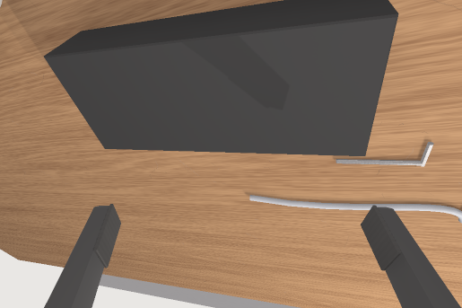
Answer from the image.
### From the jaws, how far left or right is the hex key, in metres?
right 0.109 meters

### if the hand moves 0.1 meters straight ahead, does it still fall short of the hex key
nope

